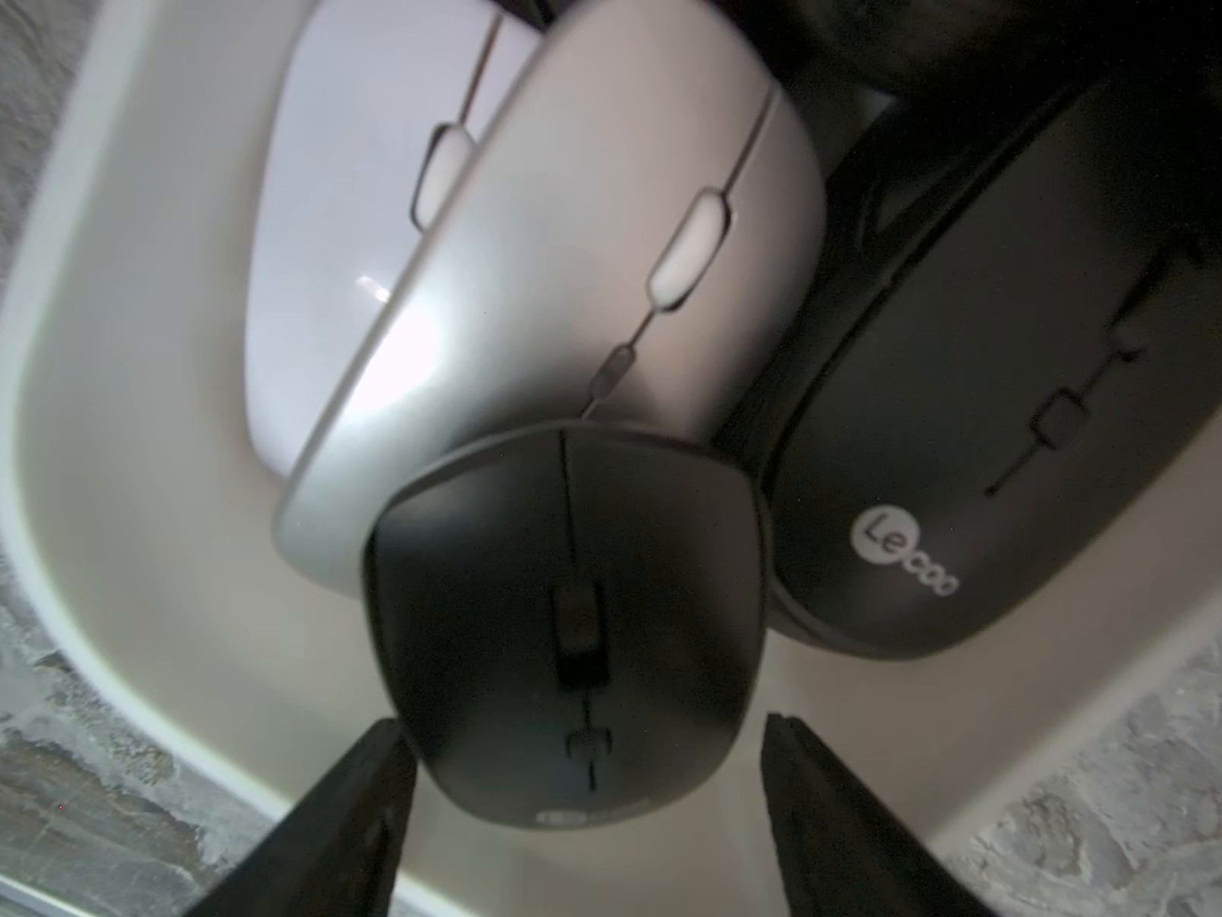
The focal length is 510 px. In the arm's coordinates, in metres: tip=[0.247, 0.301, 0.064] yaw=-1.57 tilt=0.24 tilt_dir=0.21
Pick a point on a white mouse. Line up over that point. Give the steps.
White mouse: at (400, 74)
Going straight down, the gripper lands at: (595, 744)
Gap right in the image ≈ -0.030 m
Gap up in the image ≈ 0.105 m
Image right, in the arm's axes = (cos(yaw), sin(yaw)) = (cos(-1.57), sin(-1.57)) = (0.001, -1.000)
Image up, in the arm's axes = (-sin(yaw), cos(yaw)) = (1.000, 0.001)
Move = gap right · image right + gap up · image up = -0.030 · (0.001, -1.000) + 0.105 · (1.000, 0.001) = (0.105, 0.030) m
Target = tip + move = (0.247, 0.301) + (0.105, 0.030) = (0.352, 0.331) m
Distance to move = √(0.105² + 0.030²) = 0.109 m
Lined up before moving (within 0.02 m)? 0.109 ≥ 0.02, so no
